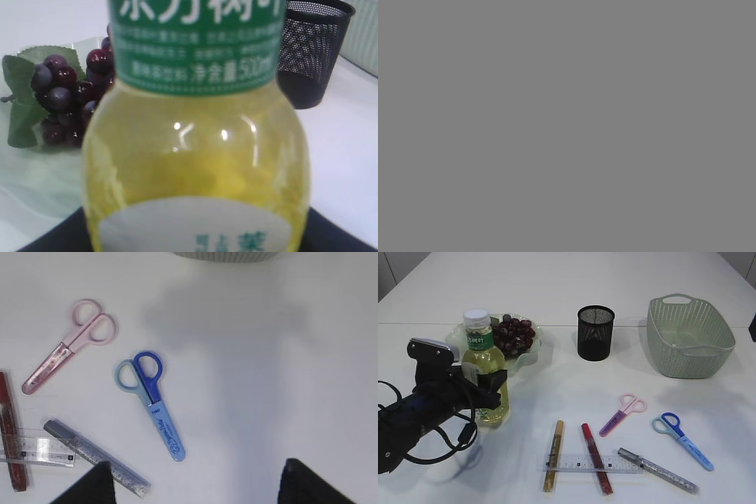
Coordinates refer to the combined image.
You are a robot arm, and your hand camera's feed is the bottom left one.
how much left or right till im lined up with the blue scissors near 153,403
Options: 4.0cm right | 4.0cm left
4.0cm left
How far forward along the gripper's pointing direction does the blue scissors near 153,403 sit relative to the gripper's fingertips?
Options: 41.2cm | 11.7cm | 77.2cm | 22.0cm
22.0cm
